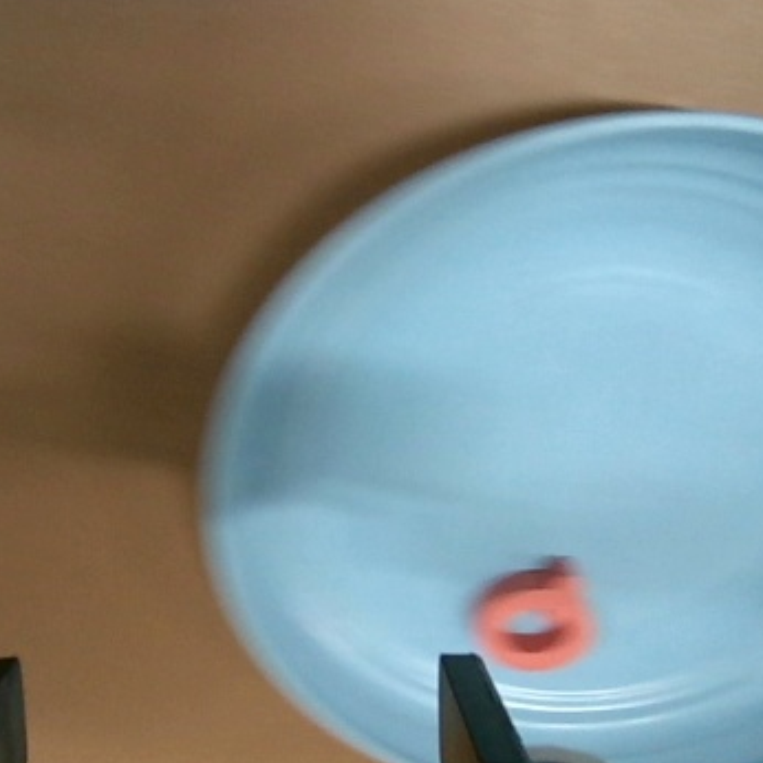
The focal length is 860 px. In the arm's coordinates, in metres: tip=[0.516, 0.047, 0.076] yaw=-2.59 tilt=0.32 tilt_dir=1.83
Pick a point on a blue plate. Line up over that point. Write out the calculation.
Blue plate: at (667, 353)
Where the gripper would land: (265, 499)
Gap right in the picture ~ 0.098 m
Gap up in the picture ~ 0.039 m
Picture right, in the arm's axes = (cos(yaw), sin(yaw)) = (cos(-2.59), sin(-2.59)) = (-0.852, -0.524)
Picture up, in the arm's axes = (-sin(yaw), cos(yaw)) = (0.524, -0.852)
Move = gap right * picture right + gap up * picture up = 0.098 * (-0.852, -0.524) + 0.039 * (0.524, -0.852) = (-0.063, -0.085) m
Target = tip + move = (0.516, 0.047) + (-0.063, -0.085) = (0.453, -0.038) m
Length of the move = sqrt((-0.063)**2 + (-0.085)**2) = 0.106 m
Lined up before the move (within 0.02 m)? 0.106 >= 0.02, so no
